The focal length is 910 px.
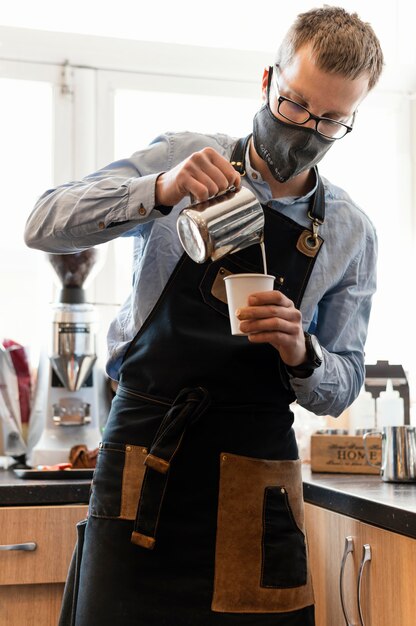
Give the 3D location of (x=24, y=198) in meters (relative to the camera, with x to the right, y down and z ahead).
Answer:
(-0.59, -0.37, 2.90)

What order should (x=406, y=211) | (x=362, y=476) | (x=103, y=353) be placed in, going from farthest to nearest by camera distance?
(x=406, y=211) > (x=103, y=353) > (x=362, y=476)

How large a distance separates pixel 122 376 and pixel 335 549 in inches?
27.3

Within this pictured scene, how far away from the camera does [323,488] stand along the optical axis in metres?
1.92

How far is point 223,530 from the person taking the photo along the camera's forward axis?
138 centimetres

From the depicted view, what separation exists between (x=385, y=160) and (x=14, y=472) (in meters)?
1.76

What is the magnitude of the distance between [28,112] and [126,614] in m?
1.98

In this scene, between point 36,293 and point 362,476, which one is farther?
point 36,293

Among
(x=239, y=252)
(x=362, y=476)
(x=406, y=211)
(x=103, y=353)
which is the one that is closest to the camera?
(x=239, y=252)

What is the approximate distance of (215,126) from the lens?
3.11 m

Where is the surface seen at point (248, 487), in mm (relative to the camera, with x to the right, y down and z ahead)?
(62, 267, 1391)

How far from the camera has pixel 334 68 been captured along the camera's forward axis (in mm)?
1382

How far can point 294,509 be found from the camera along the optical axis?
1435mm

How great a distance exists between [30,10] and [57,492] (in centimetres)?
162

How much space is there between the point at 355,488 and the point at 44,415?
0.97 metres

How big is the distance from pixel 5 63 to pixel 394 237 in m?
1.45

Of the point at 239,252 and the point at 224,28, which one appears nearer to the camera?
the point at 239,252

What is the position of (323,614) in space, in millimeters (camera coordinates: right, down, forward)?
(247, 645, 1939)

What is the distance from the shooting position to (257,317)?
1.24m

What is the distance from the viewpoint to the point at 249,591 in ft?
4.50

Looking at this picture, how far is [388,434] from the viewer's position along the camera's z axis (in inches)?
83.7

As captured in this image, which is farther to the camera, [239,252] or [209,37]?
[209,37]

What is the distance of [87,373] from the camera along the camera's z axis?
2475 millimetres
